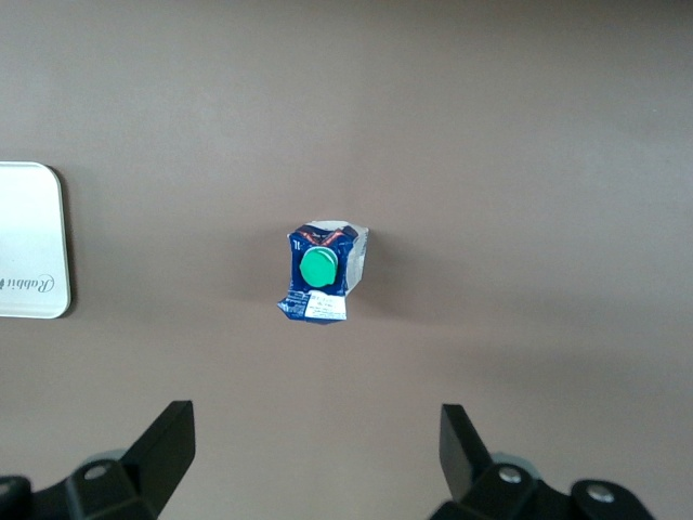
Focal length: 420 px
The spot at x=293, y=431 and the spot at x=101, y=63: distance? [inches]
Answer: The distance is about 22.3 in.
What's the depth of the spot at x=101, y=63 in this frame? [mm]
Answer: It's 544 mm away.
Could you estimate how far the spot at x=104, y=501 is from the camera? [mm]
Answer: 96 mm, roughly.
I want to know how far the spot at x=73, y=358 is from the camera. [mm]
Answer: Estimated at 622 mm.
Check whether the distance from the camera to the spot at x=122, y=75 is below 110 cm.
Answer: Yes
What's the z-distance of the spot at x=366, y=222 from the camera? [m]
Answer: The depth is 0.548 m.
